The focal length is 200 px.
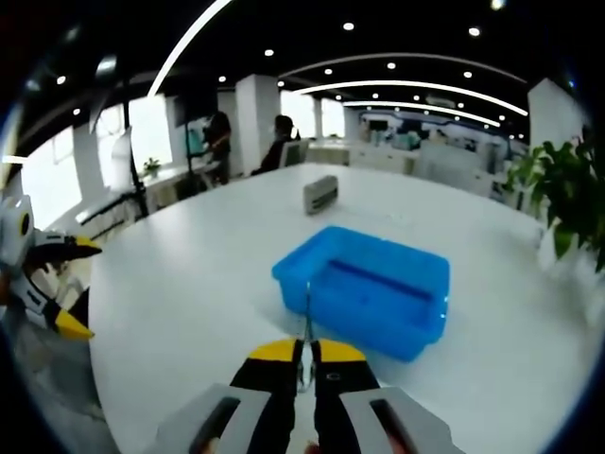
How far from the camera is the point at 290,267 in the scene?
219 mm

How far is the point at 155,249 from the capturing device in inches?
13.99

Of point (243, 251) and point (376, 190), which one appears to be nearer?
point (243, 251)

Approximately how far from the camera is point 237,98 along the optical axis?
355.2 cm

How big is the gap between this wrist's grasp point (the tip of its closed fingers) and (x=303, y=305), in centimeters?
7.0

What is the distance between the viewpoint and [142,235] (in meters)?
0.42

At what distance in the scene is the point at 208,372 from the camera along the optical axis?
0.15 metres

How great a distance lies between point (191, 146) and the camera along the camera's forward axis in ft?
4.87

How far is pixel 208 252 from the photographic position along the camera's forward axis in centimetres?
33.3

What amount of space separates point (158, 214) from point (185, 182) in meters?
1.99

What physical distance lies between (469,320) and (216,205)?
643 mm

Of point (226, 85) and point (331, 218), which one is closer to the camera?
point (331, 218)

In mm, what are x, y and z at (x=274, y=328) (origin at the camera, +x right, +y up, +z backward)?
(-32, -91, -196)

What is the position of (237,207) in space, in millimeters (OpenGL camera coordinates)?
(-185, 93, -524)

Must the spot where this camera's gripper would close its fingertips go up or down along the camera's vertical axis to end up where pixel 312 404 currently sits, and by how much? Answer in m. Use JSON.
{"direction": "down", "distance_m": 0.070}

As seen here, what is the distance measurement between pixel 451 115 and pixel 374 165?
410.6 centimetres

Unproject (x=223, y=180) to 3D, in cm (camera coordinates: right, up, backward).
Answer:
(-108.1, 81.6, -242.5)

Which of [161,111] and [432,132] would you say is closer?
[161,111]

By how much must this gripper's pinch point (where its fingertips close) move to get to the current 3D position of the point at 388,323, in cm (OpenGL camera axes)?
(6.1, -0.1, -1.2)

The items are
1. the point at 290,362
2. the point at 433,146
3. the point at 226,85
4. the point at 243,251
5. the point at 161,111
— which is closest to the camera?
the point at 290,362

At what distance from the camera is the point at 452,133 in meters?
3.70

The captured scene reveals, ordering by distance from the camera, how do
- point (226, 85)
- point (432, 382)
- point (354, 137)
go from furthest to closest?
point (354, 137) > point (226, 85) > point (432, 382)

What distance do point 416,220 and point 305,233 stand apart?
253 mm

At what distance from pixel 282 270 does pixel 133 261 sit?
0.36 meters

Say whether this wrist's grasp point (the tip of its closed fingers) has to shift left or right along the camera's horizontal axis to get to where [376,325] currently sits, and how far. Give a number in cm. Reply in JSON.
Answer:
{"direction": "right", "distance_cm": 5.4}

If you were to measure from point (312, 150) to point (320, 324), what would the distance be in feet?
12.43

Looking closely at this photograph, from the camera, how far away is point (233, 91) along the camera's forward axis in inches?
149.09
